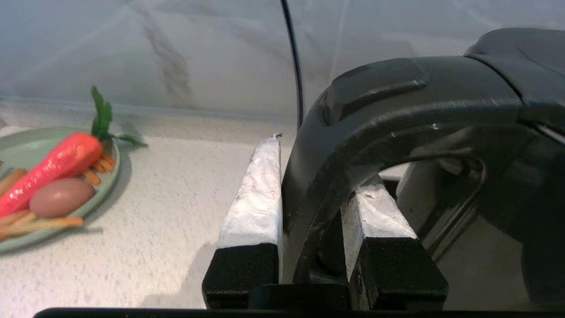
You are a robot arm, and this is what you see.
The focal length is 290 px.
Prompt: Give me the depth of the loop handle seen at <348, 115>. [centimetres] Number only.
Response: 9.2

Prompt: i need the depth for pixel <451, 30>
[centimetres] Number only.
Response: 38.2

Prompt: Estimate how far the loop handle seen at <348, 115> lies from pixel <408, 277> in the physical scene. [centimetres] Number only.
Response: 5.0

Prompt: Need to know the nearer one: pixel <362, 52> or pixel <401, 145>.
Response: pixel <401, 145>

